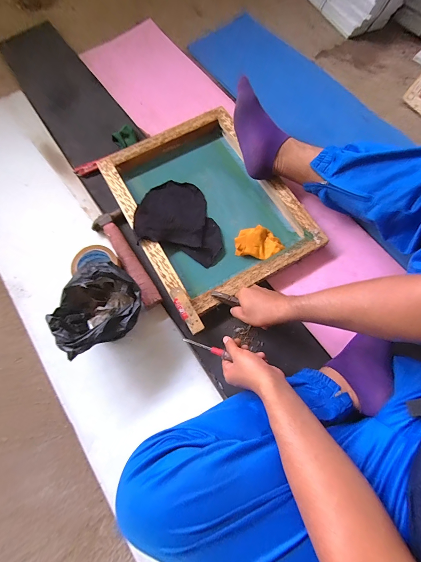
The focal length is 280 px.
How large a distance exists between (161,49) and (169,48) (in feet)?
0.079

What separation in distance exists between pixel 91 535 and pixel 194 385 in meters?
0.313

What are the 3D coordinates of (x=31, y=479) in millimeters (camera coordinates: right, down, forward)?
(-342, 380, 532)

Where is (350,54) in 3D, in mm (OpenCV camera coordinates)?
(439, -709, 871)

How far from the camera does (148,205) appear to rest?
0.676m

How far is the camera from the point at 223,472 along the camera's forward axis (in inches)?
15.40

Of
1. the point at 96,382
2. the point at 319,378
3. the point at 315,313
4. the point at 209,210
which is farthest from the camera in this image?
the point at 209,210

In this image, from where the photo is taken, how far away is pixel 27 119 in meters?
0.761

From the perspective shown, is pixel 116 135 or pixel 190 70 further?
pixel 190 70

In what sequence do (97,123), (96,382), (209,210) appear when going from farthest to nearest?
(97,123) → (209,210) → (96,382)

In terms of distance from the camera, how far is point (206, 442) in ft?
1.378

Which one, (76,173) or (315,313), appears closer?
(315,313)

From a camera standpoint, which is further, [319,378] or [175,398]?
[175,398]

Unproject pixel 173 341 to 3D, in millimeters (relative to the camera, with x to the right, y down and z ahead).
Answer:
(-82, 131, 608)

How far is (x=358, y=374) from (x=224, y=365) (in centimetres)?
24.3

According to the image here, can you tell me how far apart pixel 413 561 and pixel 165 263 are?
561 mm

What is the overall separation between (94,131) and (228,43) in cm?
48.4

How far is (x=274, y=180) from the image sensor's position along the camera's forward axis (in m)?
0.679

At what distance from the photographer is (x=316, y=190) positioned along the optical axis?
62.8 centimetres

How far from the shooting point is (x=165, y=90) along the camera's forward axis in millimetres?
822

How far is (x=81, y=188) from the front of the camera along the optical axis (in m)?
0.712

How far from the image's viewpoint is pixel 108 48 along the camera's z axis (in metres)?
0.831

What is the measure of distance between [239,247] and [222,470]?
1.440 feet
